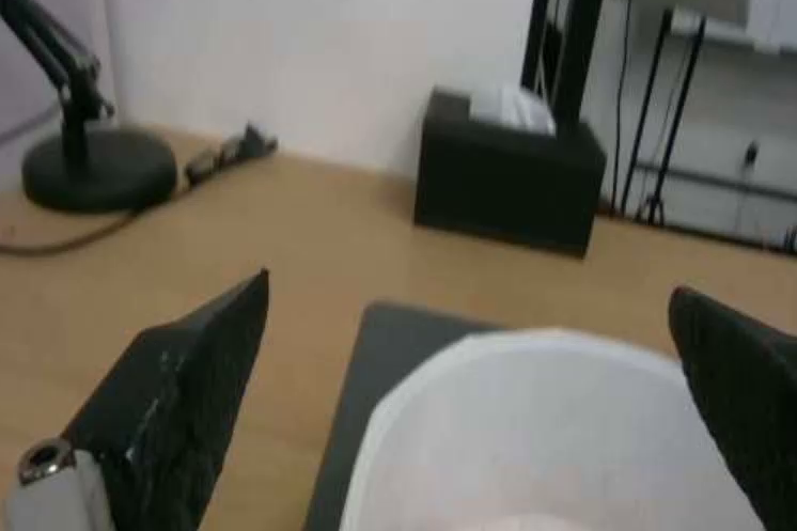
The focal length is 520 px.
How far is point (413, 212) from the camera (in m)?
0.58
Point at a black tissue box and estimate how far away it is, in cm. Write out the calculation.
Pixel: (493, 181)
Edges: (420, 155), (599, 190)
Size in the image = sqrt((599 - 420)**2 + (190 - 155)**2) = 182 px
True size ~ 19.4 cm
Depth = focal length * true size / size in the image = 520 * 19.4 / 182 = 55.4 cm
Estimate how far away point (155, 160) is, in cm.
55.5
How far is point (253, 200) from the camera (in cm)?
58.4
